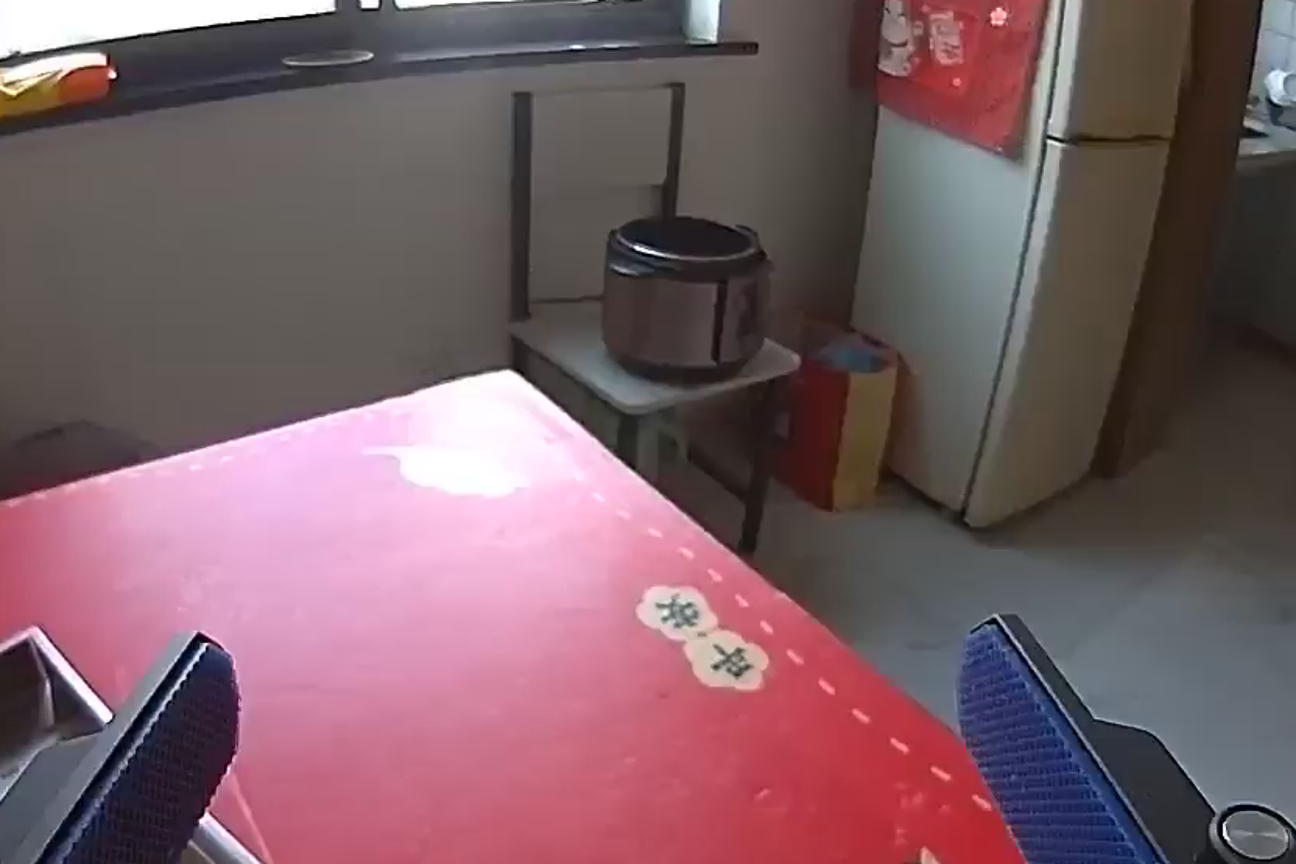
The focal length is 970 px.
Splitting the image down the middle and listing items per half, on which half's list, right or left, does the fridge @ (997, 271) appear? Right
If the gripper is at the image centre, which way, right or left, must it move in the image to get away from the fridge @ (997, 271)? Left
